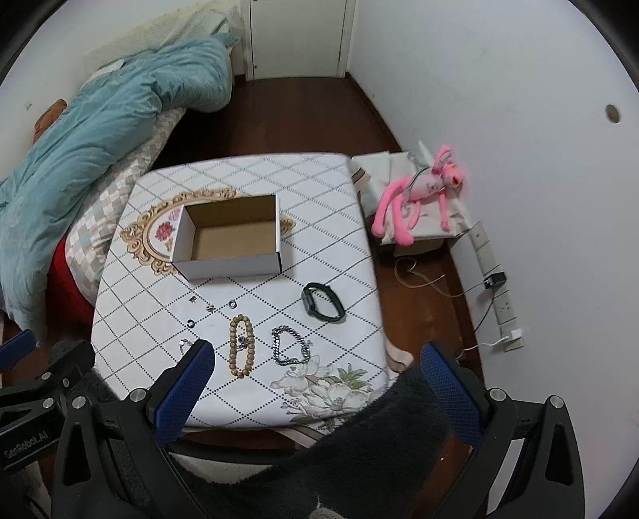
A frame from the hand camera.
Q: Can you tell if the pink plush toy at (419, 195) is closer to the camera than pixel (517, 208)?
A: no
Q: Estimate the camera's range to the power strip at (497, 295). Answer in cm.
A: Approximately 62.9 cm.
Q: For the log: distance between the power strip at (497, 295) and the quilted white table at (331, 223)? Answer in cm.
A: Straight line: 59.3 cm.
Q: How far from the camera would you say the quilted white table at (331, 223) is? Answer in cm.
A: Its depth is about 46.7 cm.
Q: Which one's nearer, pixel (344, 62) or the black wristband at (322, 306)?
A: The black wristband at (322, 306) is closer to the camera.
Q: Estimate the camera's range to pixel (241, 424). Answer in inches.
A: The depth is 12.1 in.
